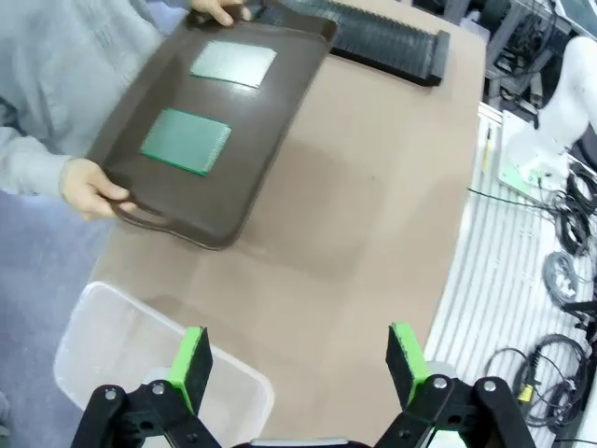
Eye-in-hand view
Question: Along the viewing direction, how far away is the spot at (59, 286)?
Answer: 1390 mm.

Question: Find the depth of the PCBs at (185, 140).
Answer: 433 mm.

Question: How far away from the viewer does the spot at (492, 117) sit?
Answer: 827 mm.

Question: Who is nearer to the camera, the spot at (462, 22) or the spot at (427, 149)?
Answer: The spot at (427, 149).

Question: i need the depth for the spot at (503, 229)
Answer: 726 mm.

Question: Depth reading at the spot at (71, 144)?
Answer: 487 mm.

Question: Depth of the spot at (429, 215) from the viewer?
Answer: 588 mm.

